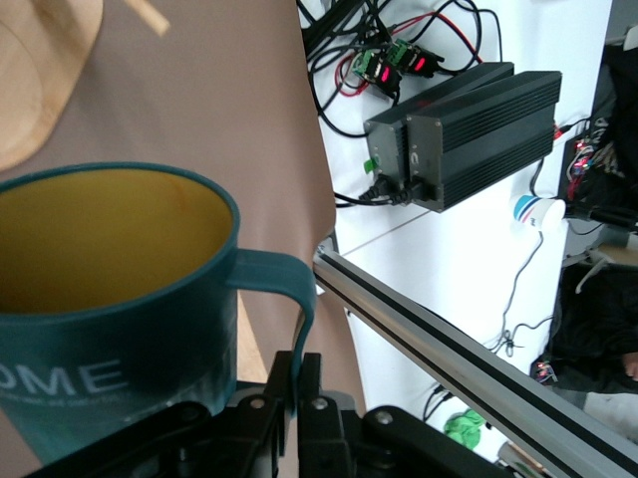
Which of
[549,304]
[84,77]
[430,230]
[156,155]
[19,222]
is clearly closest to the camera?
[19,222]

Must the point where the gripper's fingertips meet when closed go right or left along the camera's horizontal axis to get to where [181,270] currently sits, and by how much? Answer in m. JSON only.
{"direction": "left", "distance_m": 0.052}

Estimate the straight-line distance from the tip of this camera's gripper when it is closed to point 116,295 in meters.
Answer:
0.090

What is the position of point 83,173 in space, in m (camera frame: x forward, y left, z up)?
(0.147, 0.092, 0.027)

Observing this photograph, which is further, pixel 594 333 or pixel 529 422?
pixel 594 333

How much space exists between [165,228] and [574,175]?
0.980 metres

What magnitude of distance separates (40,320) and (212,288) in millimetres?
42

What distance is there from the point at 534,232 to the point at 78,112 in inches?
35.58

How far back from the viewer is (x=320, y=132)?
0.471 meters

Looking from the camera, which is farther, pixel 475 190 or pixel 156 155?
pixel 475 190

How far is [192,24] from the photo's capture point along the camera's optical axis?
36.0 centimetres

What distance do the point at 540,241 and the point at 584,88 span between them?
13.52 inches

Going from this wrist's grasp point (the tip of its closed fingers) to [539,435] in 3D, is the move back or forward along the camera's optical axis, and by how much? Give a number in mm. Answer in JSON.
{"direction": "forward", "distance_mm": 118}

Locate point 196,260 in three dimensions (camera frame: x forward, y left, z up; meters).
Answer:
(0.163, 0.053, -0.007)

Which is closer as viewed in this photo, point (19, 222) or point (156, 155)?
point (19, 222)

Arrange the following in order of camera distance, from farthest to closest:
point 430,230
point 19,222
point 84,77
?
point 430,230 > point 84,77 > point 19,222

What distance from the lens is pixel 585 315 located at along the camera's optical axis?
151.7cm

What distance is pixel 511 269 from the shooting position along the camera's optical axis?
0.890 meters

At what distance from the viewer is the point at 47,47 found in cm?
30.0

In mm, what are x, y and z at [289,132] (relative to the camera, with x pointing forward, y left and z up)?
(449, 38, 128)

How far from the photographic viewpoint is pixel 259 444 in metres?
0.096

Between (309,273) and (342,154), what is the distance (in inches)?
16.06

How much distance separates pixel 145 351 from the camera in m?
0.106

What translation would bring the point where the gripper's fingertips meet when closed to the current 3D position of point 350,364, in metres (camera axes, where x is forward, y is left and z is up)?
(0.495, -0.059, -0.146)

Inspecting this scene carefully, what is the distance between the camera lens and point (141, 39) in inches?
13.44

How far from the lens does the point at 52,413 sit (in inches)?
4.21

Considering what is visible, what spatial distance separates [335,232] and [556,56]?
1.797 feet
